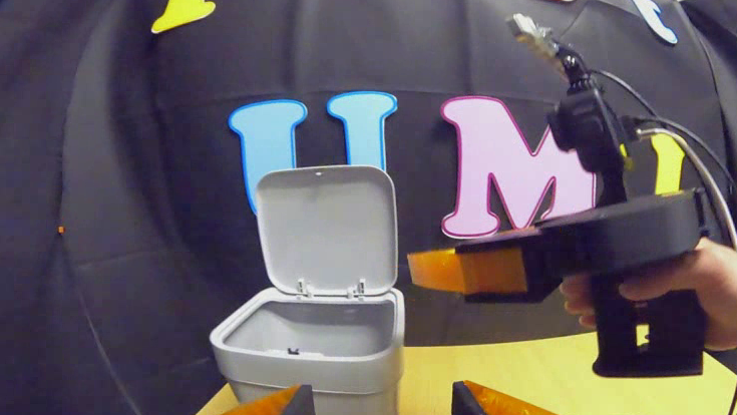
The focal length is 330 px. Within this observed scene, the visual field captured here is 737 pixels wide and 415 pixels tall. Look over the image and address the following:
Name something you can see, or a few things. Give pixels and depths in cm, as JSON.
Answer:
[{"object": "grey desktop bin", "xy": [308, 369], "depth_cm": 26.1}, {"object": "wooden table", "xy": [543, 369], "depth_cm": 54.3}]

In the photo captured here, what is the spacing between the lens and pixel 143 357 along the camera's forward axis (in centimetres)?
58.6

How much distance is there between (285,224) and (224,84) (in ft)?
1.37

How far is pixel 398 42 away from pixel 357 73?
115mm

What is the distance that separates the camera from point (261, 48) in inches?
23.07

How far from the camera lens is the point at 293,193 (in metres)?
0.42

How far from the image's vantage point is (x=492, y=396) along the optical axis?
10.7 cm

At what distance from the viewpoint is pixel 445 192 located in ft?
2.00

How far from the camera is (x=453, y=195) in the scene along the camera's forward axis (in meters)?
0.61

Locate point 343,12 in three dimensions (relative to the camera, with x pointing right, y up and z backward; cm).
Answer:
(-6.0, 48.2, -57.6)

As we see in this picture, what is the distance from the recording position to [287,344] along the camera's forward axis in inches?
18.23

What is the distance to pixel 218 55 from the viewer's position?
0.59m

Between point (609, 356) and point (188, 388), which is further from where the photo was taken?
point (188, 388)

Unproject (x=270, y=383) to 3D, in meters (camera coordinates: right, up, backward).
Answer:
(-0.103, -0.199, -0.268)

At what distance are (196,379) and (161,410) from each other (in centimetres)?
16.4

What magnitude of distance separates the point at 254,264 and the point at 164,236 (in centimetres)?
25.2

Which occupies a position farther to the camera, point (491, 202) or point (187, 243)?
point (187, 243)

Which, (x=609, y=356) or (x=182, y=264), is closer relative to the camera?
(x=609, y=356)
